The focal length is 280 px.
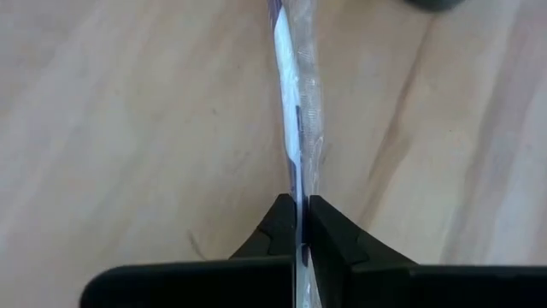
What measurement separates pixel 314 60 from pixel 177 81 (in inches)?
2.36

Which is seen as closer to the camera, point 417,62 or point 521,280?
point 521,280

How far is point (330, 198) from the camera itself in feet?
0.38

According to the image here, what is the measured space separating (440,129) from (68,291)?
16.5 cm

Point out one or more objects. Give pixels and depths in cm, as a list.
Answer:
- wrapped toothbrush (297, 190): 11.1 cm

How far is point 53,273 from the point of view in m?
0.09

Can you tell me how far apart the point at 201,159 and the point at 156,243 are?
35mm

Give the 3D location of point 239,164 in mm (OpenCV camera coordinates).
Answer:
(-14, 3, 111)

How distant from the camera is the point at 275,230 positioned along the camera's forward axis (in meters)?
0.07

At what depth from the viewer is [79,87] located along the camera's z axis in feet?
0.34

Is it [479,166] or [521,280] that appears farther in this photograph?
[479,166]

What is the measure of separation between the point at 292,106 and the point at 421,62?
0.07 metres

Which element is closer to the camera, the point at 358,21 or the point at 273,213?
the point at 273,213

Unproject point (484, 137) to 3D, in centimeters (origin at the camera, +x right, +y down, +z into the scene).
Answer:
(10.4, -1.0, 13.6)

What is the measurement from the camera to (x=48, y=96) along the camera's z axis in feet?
0.33

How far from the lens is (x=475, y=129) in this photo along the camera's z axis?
0.14m

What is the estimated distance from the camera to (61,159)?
0.10 m

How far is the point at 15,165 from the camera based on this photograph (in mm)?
95
